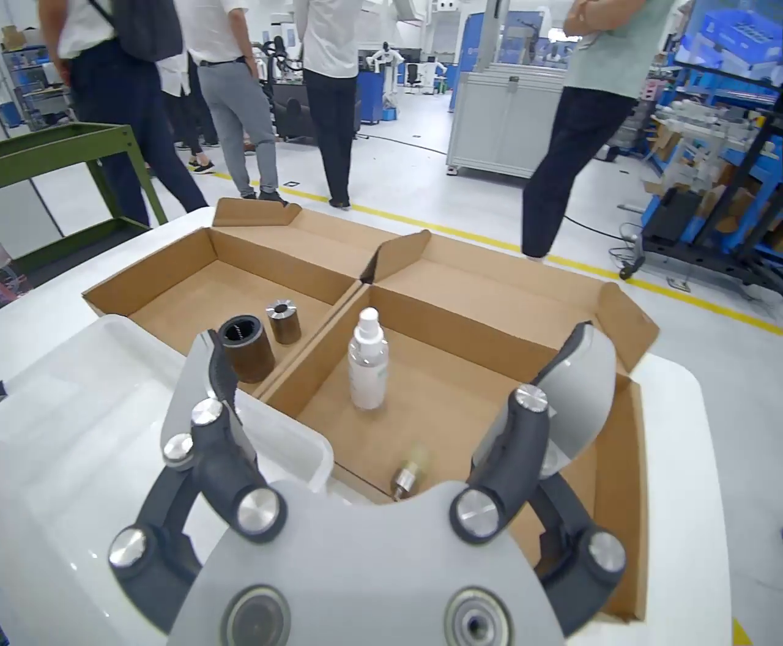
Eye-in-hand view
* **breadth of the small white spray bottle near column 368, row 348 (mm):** 38
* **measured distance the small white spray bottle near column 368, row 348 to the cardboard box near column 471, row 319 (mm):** 152
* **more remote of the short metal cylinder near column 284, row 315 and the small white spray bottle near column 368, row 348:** short metal cylinder
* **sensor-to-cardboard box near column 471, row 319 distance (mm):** 352
